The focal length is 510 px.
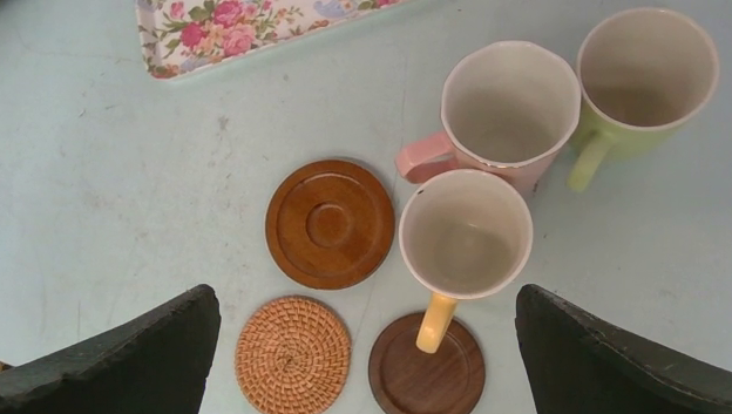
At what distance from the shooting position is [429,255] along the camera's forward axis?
14.61 inches

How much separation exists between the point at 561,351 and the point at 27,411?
10.1cm

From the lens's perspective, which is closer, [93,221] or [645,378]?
[645,378]

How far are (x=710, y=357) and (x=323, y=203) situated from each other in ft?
1.034

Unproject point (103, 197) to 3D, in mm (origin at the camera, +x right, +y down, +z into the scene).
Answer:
(-248, -9, 477)

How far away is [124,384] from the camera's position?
0.303 ft

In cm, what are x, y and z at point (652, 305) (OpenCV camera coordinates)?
(21.4, 7.4, 37.0)

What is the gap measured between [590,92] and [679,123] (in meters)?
0.079

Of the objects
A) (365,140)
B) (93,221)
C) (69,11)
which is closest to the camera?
(365,140)

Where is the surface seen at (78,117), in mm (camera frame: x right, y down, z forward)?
(-285, -88, 502)

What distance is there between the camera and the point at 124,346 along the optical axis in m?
0.095

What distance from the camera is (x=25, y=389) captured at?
7.2 cm

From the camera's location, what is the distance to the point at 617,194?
393 millimetres

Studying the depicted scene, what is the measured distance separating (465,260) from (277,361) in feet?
0.565

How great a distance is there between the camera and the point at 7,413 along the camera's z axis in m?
0.063

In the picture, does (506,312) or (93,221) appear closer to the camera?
(506,312)

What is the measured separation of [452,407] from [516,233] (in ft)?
0.474

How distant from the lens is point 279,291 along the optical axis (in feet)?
1.395

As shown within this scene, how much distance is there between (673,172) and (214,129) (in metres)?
0.390

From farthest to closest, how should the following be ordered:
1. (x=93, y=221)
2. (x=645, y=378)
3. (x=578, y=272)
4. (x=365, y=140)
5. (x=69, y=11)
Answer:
1. (x=69, y=11)
2. (x=93, y=221)
3. (x=365, y=140)
4. (x=578, y=272)
5. (x=645, y=378)

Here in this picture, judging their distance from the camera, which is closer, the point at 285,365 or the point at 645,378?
the point at 645,378

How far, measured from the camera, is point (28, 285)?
472mm

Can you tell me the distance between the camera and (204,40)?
49.2cm
